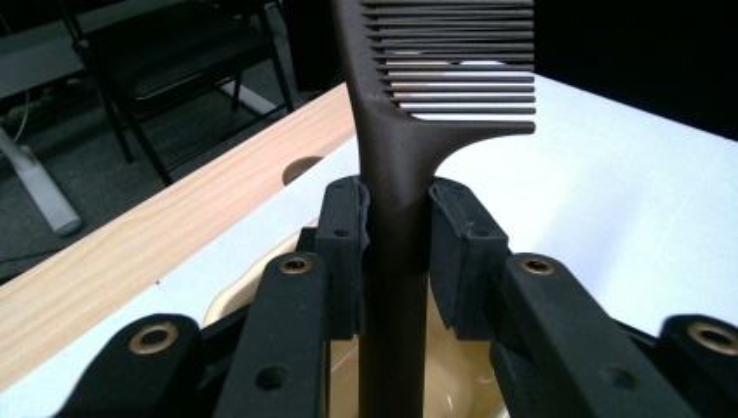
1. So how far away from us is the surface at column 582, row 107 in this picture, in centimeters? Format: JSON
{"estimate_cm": 36.8}
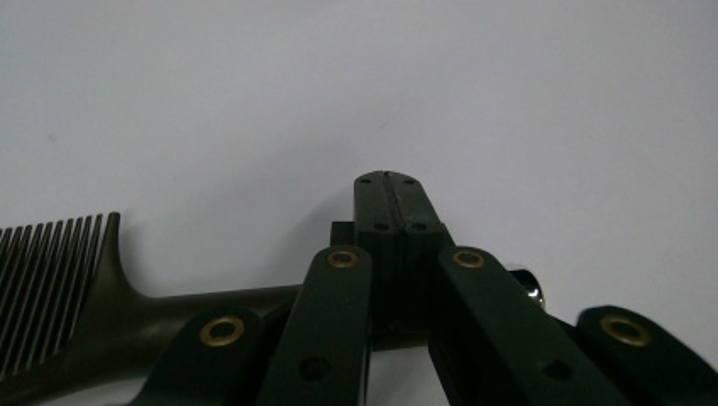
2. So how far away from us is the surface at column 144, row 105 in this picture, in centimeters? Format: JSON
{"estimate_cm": 12.4}
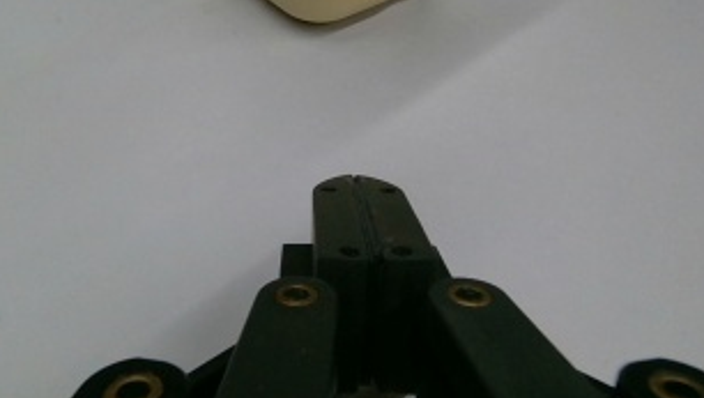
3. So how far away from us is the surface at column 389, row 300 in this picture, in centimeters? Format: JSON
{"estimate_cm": 7.8}
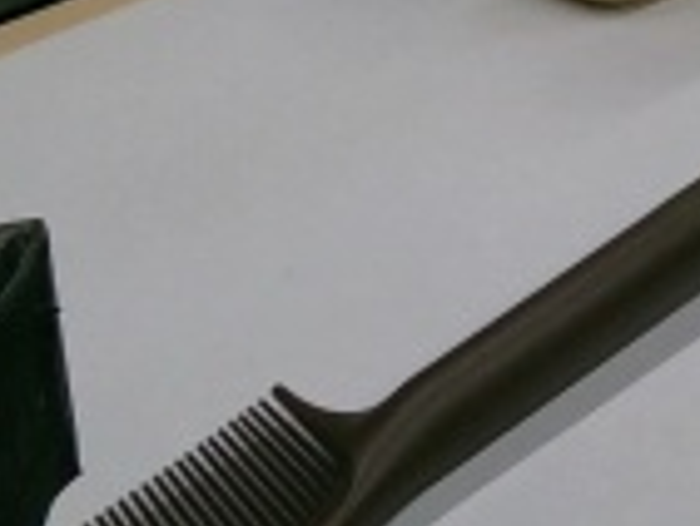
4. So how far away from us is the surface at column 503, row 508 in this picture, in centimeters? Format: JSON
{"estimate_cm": 19.8}
